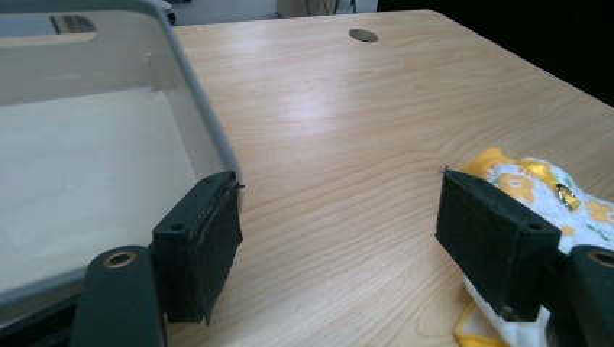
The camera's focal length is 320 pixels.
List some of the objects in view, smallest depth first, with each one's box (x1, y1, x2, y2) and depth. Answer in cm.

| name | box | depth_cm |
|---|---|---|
| floral cloth | [463, 147, 614, 347] | 21.6 |
| gray plastic bin | [0, 0, 237, 322] | 28.1 |

